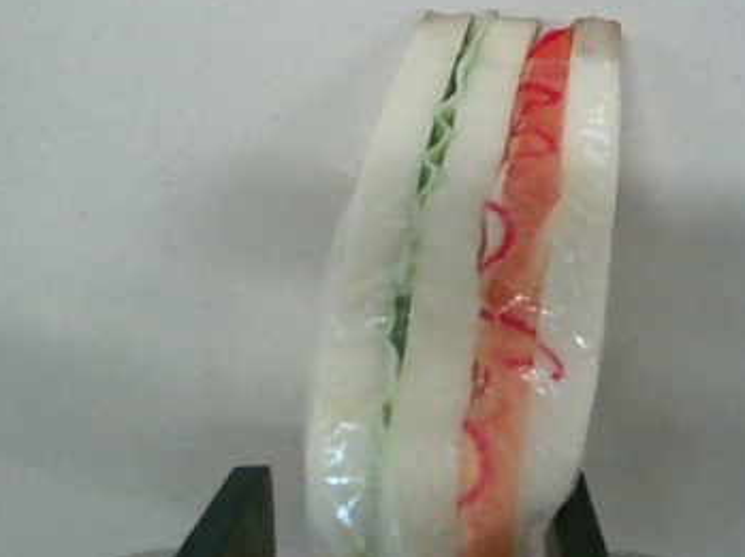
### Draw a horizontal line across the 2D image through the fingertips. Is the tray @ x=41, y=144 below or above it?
The tray @ x=41, y=144 appears above the fingertips in the 2D image.

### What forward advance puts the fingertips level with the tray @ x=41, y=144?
Roughly 5.3 cm.

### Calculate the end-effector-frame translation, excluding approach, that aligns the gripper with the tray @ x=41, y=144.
It needs 9.5 cm to the left and 6.8 cm up.

